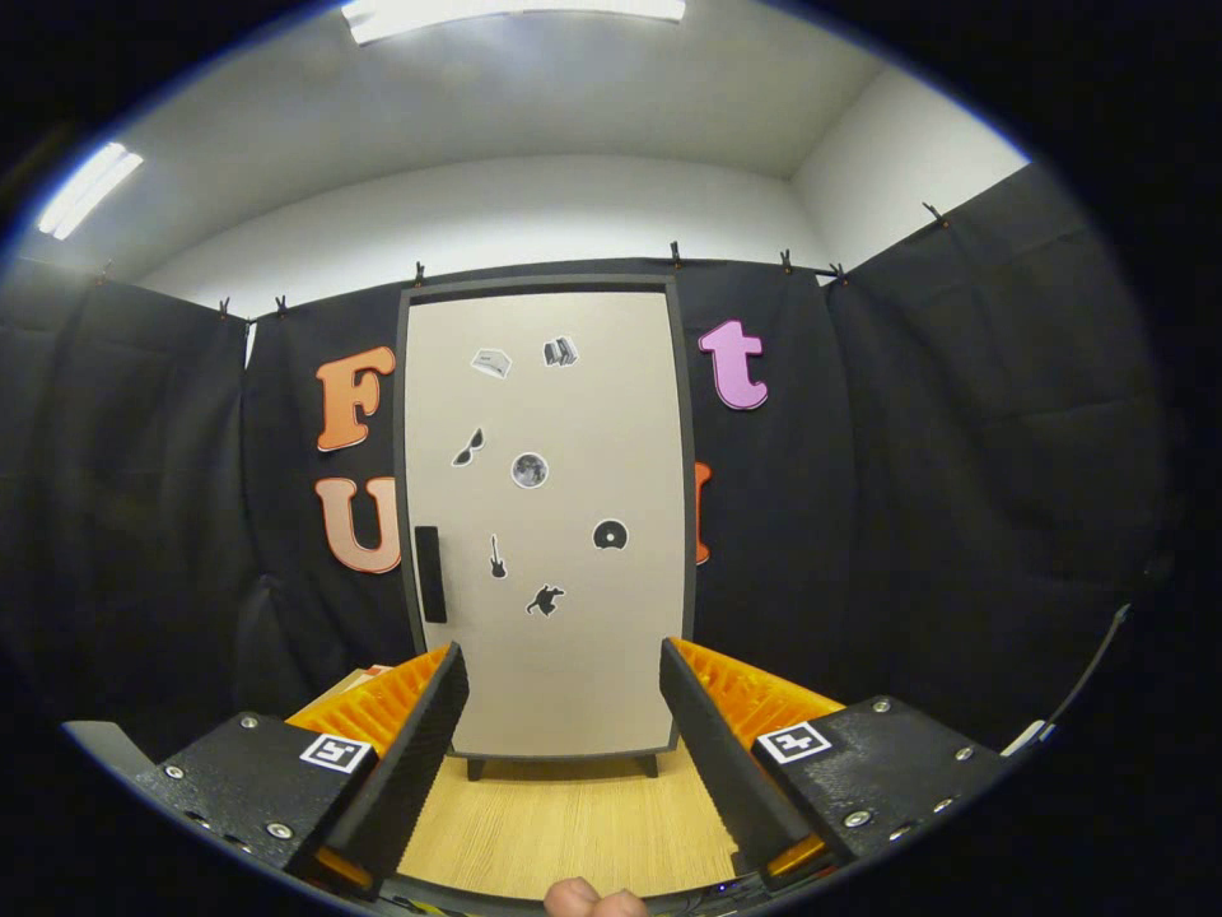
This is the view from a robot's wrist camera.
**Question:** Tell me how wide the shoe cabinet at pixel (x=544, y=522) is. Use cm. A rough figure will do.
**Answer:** 36 cm.

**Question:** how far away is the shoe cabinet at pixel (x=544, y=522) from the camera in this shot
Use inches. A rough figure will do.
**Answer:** 19 in.

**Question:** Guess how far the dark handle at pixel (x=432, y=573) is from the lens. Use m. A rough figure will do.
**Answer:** 0.47 m.

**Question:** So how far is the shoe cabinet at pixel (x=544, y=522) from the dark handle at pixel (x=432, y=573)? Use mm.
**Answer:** 152 mm.

